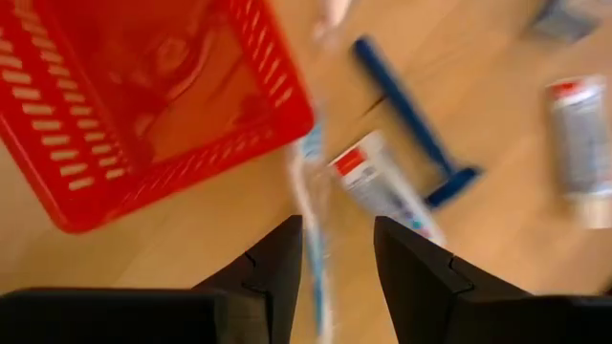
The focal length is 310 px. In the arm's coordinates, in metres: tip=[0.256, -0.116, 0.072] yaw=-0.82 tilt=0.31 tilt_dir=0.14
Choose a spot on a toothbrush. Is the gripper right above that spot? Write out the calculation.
Toothbrush: at (308, 192)
Spot straight below the gripper: (301, 193)
Gap right in the picture ≈ 0.004 m
Gap up in the picture ≈ 0.000 m
Picture right, in the arm's axes = (cos(yaw), sin(yaw)) = (cos(-0.82), sin(-0.82)) = (0.682, -0.731)
Picture up, in the arm's axes = (-sin(yaw), cos(yaw)) = (0.731, 0.682)
Move = gap right * picture right + gap up * picture up = 0.004 * (0.682, -0.731) + 0.000 * (0.731, 0.682) = (0.003, -0.003) m
New position = tip + move = (0.256, -0.116) + (0.003, -0.003) = (0.259, -0.119) m
Length of the move = sqrt(0.003^2 + (-0.003)^2) = 0.004 m
Lined up (within 0.02 m)? 0.004 < 0.02, so yes
